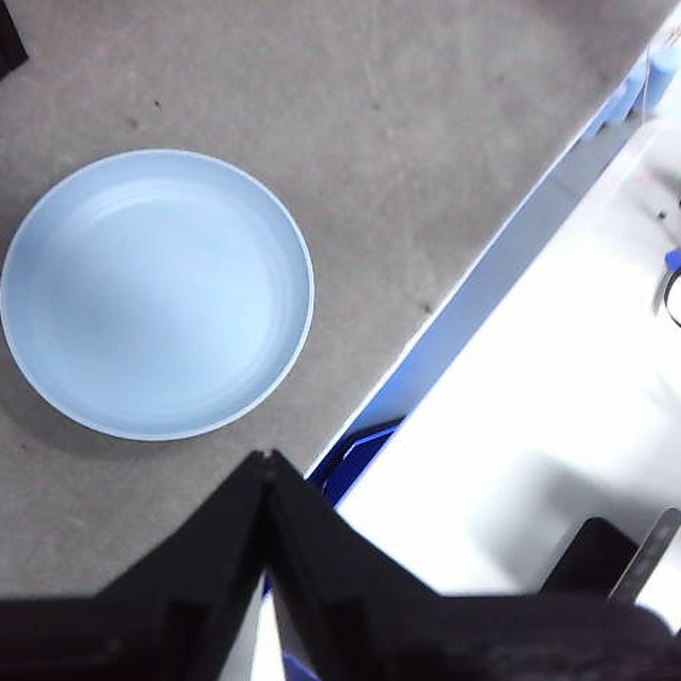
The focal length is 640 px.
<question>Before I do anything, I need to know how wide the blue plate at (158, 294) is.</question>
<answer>198 millimetres</answer>
